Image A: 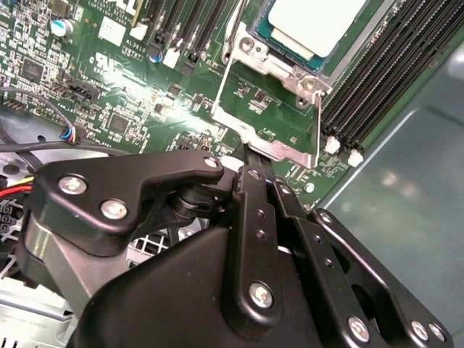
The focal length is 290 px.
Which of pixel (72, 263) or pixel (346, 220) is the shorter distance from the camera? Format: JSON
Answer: {"value": "pixel (72, 263)"}
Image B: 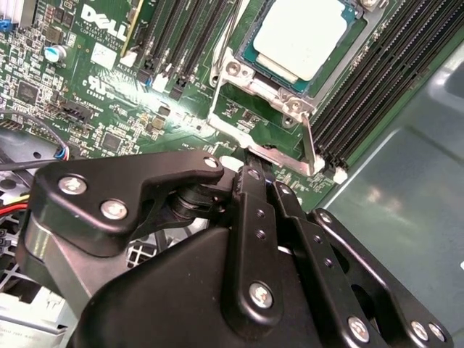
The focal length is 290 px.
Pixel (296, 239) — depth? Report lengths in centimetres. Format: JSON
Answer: {"value_cm": 9.5}
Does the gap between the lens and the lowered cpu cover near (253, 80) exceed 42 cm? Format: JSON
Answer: {"value": false}
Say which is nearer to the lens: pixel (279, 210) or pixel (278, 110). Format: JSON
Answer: {"value": "pixel (279, 210)"}
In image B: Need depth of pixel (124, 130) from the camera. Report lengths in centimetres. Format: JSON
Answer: {"value_cm": 19.8}
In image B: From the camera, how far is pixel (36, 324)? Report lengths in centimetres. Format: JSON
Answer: {"value_cm": 17.7}
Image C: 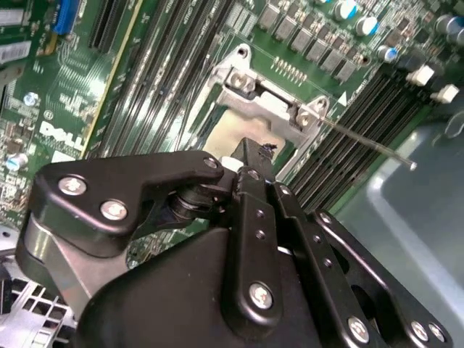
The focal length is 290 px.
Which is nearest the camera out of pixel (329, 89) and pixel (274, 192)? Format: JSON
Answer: {"value": "pixel (274, 192)"}
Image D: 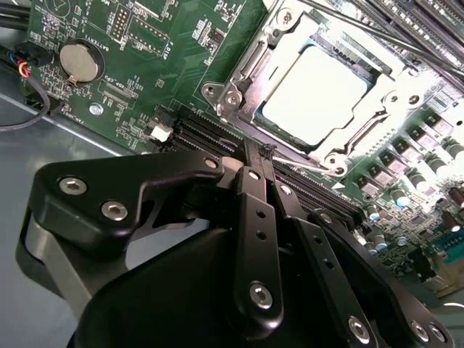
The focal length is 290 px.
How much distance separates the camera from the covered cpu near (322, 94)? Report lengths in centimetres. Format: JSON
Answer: {"value_cm": 14.6}
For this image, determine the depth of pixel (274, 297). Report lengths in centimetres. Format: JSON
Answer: {"value_cm": 6.4}
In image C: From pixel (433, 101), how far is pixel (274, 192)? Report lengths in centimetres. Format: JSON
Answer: {"value_cm": 11.2}
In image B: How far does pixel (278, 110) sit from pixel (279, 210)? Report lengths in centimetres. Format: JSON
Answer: {"value_cm": 10.0}
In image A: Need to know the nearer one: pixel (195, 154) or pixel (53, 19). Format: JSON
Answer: {"value": "pixel (195, 154)"}
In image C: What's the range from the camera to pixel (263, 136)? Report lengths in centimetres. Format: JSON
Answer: {"value_cm": 17.2}
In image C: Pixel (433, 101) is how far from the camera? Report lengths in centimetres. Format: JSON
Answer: {"value_cm": 15.9}
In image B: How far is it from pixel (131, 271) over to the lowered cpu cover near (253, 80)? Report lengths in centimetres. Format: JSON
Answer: {"value_cm": 14.2}
